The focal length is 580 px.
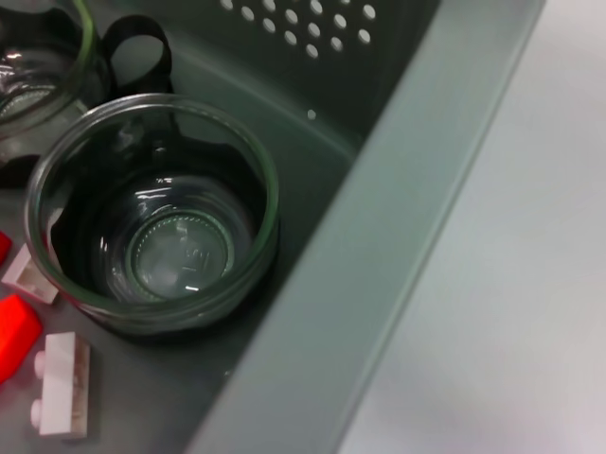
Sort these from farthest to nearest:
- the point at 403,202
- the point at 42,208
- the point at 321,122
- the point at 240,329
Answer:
the point at 321,122 → the point at 240,329 → the point at 42,208 → the point at 403,202

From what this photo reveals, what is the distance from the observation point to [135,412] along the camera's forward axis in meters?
0.194

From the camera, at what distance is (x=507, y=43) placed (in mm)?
64

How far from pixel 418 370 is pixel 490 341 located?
29mm

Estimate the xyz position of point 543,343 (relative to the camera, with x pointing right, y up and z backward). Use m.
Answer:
(0.088, -0.041, -0.209)

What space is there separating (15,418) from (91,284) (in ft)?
0.167

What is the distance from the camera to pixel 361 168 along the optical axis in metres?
0.058

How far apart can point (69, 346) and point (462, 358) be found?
0.133 metres

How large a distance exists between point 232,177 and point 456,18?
146 mm

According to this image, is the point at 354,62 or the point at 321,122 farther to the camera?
the point at 321,122

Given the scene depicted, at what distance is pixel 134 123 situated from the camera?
0.624 feet

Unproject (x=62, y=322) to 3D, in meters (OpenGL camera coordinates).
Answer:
(-0.083, -0.032, -0.206)

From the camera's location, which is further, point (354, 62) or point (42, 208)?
point (354, 62)

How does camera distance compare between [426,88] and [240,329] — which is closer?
[426,88]

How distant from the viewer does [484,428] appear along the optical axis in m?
0.196

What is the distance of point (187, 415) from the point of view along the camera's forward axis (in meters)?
0.194

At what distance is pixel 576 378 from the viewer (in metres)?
0.204

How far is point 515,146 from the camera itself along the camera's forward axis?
0.243 m

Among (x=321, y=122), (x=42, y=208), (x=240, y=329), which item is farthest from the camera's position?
(x=321, y=122)

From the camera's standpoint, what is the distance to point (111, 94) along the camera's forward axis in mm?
216

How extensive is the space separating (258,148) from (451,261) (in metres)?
0.089

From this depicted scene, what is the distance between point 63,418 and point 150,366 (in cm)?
3.2

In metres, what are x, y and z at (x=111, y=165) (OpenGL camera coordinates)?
(-0.063, 0.022, -0.197)
